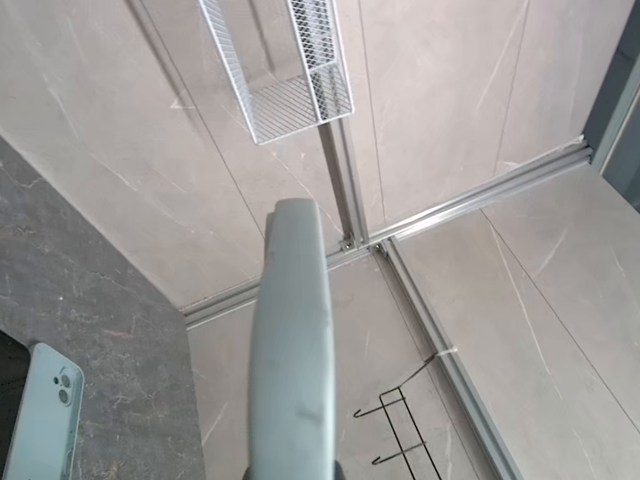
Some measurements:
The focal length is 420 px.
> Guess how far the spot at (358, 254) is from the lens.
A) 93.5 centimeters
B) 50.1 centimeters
A
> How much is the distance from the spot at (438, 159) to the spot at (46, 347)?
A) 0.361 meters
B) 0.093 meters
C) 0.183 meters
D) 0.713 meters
D
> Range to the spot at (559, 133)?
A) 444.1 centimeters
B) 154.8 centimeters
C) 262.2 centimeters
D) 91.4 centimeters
D
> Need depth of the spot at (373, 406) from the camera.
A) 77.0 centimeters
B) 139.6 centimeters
A
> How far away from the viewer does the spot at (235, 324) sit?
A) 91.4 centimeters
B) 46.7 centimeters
A
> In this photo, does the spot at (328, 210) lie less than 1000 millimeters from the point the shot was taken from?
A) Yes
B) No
A
